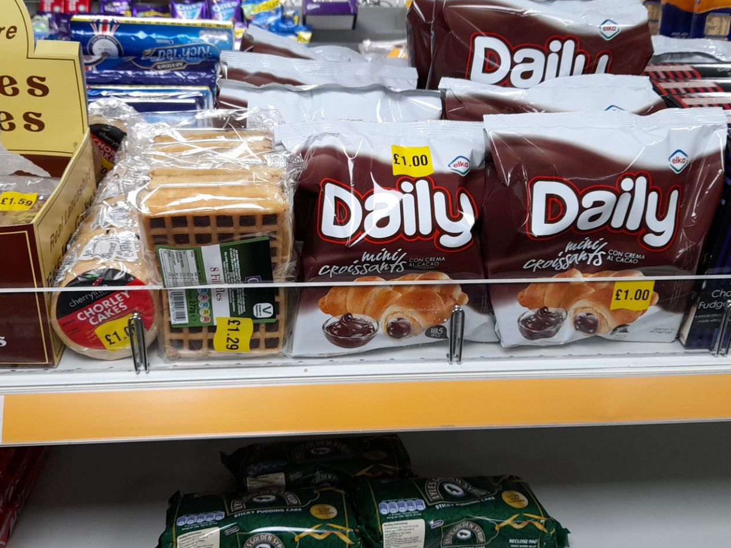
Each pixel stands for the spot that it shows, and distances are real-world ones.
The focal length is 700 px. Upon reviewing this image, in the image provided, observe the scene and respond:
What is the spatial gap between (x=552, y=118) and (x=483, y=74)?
0.31 meters

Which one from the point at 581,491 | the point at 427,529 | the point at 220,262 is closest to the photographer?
the point at 220,262

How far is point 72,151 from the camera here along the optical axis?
106 centimetres

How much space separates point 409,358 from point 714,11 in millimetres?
1465

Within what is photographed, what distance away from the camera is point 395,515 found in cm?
109

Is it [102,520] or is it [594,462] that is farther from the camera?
[594,462]

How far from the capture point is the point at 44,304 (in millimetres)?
842

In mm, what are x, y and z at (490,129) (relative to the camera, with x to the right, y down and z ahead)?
(173, -201, 970)

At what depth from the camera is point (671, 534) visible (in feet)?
3.96

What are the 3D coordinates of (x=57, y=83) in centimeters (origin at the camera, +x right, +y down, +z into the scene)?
(-45, -28, 101)

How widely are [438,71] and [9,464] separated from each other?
990 mm

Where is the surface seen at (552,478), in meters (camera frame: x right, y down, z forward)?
(0.34, 0.37, 1.32)

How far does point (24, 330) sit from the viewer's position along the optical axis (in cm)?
86

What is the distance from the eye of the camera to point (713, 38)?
1.74m

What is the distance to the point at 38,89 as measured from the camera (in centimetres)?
101

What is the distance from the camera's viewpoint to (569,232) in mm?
962

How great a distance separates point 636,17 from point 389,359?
30.7 inches

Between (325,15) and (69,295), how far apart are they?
2367 mm

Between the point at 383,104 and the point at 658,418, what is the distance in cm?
63

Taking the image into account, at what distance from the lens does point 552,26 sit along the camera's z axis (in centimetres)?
123

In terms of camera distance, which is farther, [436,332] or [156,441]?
[156,441]

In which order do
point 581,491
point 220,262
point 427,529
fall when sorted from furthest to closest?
1. point 581,491
2. point 427,529
3. point 220,262

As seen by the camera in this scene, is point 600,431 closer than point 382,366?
No
